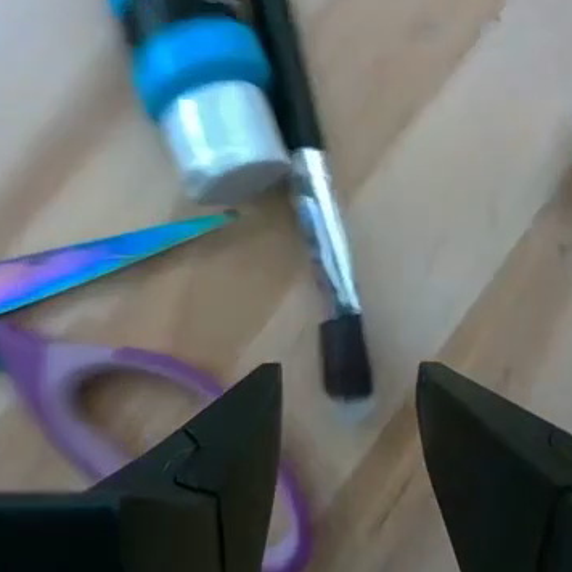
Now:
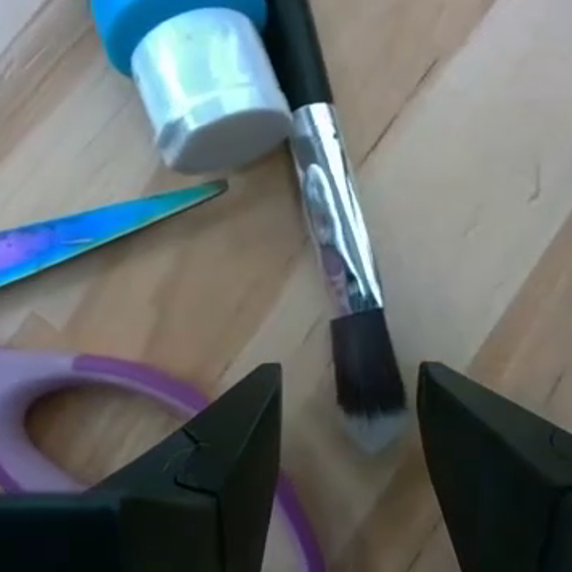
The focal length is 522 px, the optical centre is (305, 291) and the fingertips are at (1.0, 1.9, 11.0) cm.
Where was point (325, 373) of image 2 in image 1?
[313, 364]
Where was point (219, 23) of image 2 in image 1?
[234, 94]
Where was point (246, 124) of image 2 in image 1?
[253, 171]
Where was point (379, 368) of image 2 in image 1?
[356, 362]
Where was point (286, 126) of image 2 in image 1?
[285, 169]
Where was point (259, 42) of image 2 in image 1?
[265, 105]
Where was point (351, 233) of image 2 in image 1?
[335, 252]
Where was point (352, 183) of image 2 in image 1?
[338, 211]
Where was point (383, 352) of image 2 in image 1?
[359, 350]
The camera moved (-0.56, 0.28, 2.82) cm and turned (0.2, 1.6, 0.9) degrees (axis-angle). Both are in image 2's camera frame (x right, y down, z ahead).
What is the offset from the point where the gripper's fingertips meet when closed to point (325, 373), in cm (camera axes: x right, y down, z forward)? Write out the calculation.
Match in image 1: (313, 364)
Lens distortion: small
Corrected for the turn = (313, 364) rotated by (-0.2, -1.6, -0.9) degrees = (300, 366)
Disparity in x = 300 - 325 = -25 px
Pixels from centre = 300 - 305 = -5 px
Depth = (focal length * move right - pixels from centre * move ahead) / disparity = (522 * (-0.56) - (-5) * 2.82) / (-25) = (-292.32 - (-14.1)) / (-25) = -278.22 / (-25) = 11.1 cm
Right of the camera = (x - centre x) * depth / focal length = (325 - 305) * 11.1 / 522 = 0.4 cm
Down from the camera = (y - centre y) * depth / focal length = (373 - 291) * 11.1 / 522 = 1.7 cm
From the fingertips = (right, down, depth) - fingertips = (0.4, 1.7, 11.1) - (1.0, 1.9, 11.0) = (-0.6, -0.2, 0.1) cm
Between the fingers? yes
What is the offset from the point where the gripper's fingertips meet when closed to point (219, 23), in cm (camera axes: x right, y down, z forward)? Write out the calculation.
Match in image 1: (234, 94)
Lens distortion: small
Corrected for the turn = (234, 94) rotated by (-0.2, -1.6, -0.9) degrees = (216, 96)
Disparity in y = 96 - 23 = 73 px
Pixels from centre = 96 - 291 = -195 px
Depth = (focal length * move down - pixels from centre * move ahead) / disparity = (522 * 0.28 - (-195) * 2.82) / 73 = (146.16 - (-549.9)) / 73 = 696.06 / 73 = 9.5 cm
Right of the camera = (x - centre x) * depth / focal length = (219 - 305) * 9.5 / 522 = -1.6 cm
Down from the camera = (y - centre y) * depth / focal length = (23 - 291) * 9.5 / 522 = -4.9 cm
From the fingertips = (right, down, depth) - fingertips = (-1.6, -4.9, 9.5) - (1.0, 1.9, 11.0) = (-2.6, -6.8, -1.5) cm
Between the fingers? no
